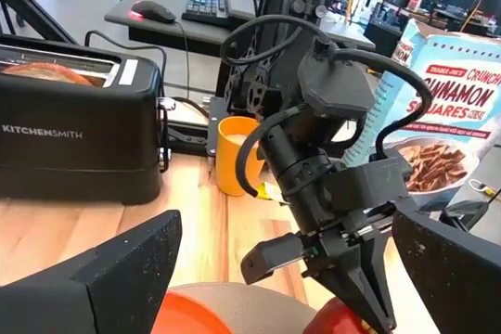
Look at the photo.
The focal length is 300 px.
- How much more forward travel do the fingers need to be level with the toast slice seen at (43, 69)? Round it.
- 23 cm
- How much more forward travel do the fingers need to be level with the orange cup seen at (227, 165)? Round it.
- 30 cm
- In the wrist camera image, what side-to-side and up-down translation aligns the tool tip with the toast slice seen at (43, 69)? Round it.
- left 24 cm / up 4 cm
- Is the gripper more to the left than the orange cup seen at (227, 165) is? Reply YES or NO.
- NO
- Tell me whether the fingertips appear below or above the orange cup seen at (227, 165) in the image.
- below
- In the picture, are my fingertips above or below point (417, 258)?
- above
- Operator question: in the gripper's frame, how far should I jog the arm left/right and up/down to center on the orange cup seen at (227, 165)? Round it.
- left 6 cm / down 9 cm
